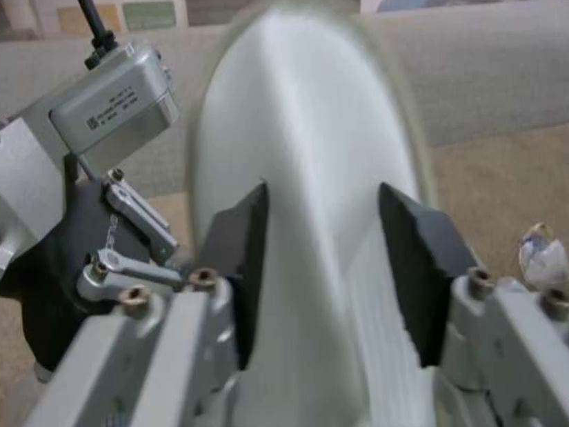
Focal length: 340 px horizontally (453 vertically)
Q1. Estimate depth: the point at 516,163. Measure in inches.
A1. 36.1 in.

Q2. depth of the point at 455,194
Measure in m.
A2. 0.828 m.

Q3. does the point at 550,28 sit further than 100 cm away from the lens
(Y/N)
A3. Y.

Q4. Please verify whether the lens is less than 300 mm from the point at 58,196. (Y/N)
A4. Y.

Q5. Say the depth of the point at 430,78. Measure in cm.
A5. 153.1 cm.

